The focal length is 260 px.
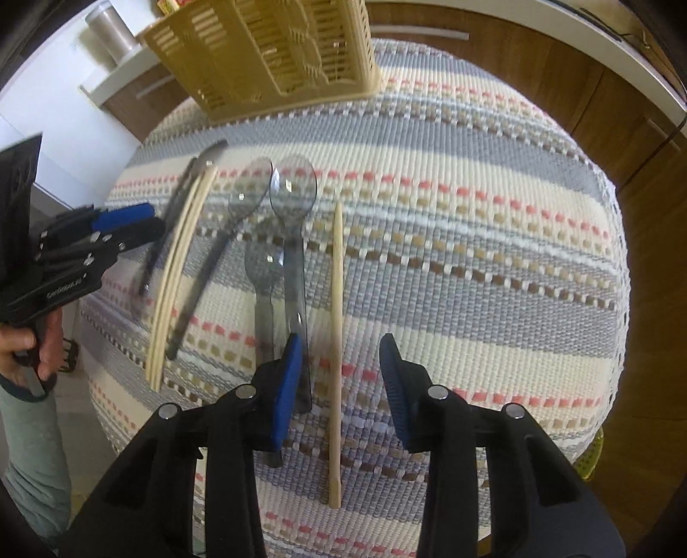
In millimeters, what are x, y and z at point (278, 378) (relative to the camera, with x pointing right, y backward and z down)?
(-22, -86, 34)

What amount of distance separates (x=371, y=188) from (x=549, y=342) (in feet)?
0.509

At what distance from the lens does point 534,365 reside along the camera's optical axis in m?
0.122

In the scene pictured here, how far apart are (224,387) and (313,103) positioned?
0.244 m

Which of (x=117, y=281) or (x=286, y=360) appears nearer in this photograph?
(x=286, y=360)

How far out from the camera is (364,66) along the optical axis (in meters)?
0.164

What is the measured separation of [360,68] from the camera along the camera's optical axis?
0.165 meters

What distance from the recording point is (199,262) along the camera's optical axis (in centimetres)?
18.5

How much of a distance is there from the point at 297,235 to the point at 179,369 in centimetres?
13.7

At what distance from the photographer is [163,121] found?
10.84 inches

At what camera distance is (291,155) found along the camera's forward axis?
0.193 m

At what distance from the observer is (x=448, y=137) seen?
0.170m

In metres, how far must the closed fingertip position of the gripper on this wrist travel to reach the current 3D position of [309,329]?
0.034

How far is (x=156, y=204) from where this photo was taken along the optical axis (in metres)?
0.219

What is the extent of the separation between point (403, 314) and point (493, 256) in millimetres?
68

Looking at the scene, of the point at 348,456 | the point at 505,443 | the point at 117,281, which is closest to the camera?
the point at 505,443

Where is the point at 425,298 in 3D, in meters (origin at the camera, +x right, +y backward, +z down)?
(0.048, -0.146, 0.011)

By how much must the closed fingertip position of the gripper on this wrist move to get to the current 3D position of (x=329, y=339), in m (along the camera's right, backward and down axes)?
(-0.008, -0.022, -0.002)

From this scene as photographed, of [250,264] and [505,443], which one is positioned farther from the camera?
[250,264]

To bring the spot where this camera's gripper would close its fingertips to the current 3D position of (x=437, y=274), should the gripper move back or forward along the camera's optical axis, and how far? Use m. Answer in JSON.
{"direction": "forward", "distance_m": 0.019}

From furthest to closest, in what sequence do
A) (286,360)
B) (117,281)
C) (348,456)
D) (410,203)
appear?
(117,281), (410,203), (348,456), (286,360)

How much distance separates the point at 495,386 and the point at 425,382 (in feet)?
0.254

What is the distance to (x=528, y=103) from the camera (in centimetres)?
16.4

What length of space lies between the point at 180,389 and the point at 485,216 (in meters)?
0.251

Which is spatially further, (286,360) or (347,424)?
(347,424)

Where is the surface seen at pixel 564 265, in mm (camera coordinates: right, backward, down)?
(149, -130, -10)

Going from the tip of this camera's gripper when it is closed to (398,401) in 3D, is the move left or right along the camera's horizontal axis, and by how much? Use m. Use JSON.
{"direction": "right", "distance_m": 0.018}
